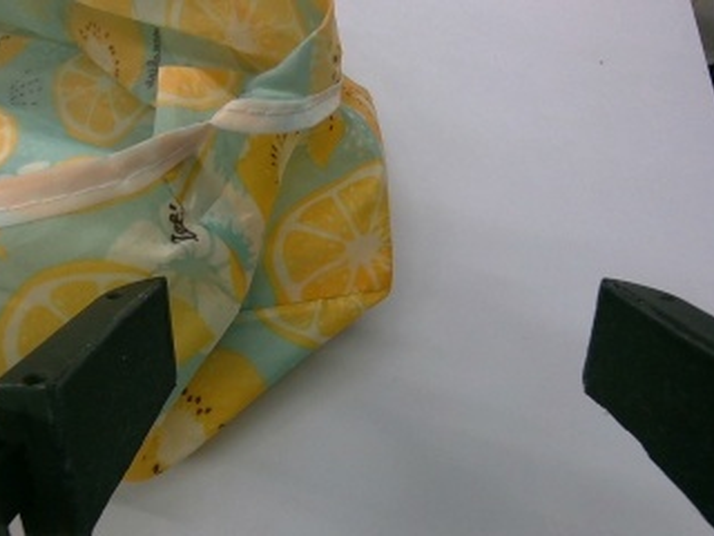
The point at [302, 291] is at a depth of thirteen centimetres.
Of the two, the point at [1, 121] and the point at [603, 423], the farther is the point at [1, 121].
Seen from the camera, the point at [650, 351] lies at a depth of eight centimetres.
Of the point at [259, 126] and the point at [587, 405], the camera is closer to the point at [259, 126].
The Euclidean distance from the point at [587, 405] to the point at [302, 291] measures ten centimetres.
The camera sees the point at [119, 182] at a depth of eleven centimetres.
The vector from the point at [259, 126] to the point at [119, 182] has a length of three centimetres.
